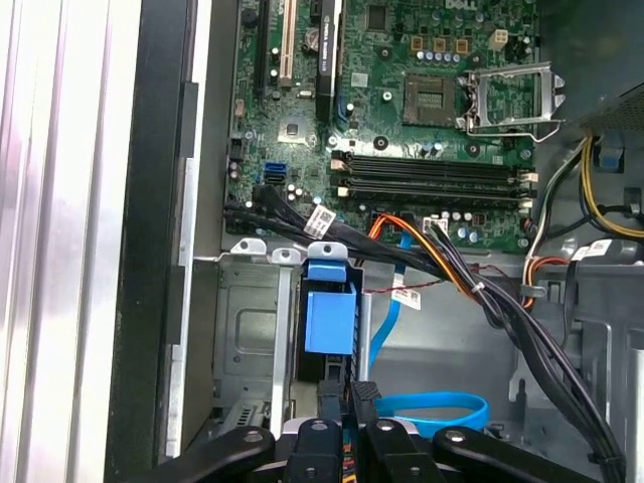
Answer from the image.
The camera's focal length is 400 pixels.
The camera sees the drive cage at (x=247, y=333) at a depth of 12.8 in.
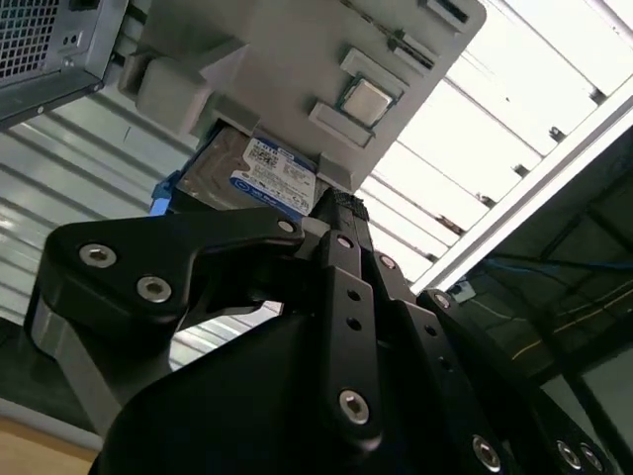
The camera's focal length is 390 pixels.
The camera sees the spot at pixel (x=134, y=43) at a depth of 12.3 in.
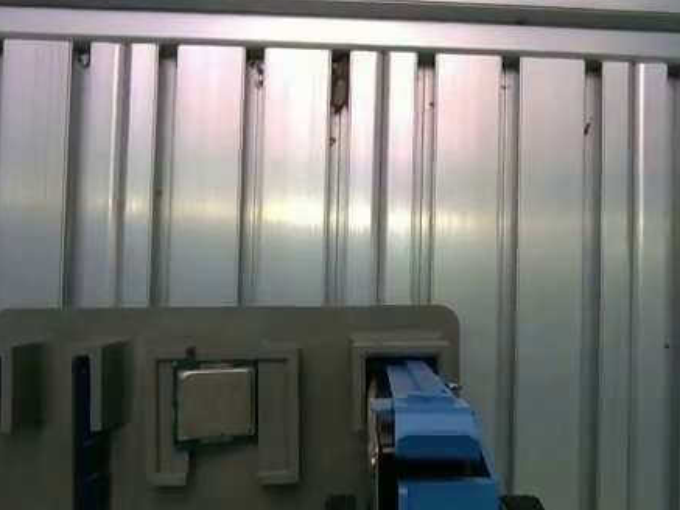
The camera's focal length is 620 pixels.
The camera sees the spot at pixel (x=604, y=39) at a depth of 11.3 in.
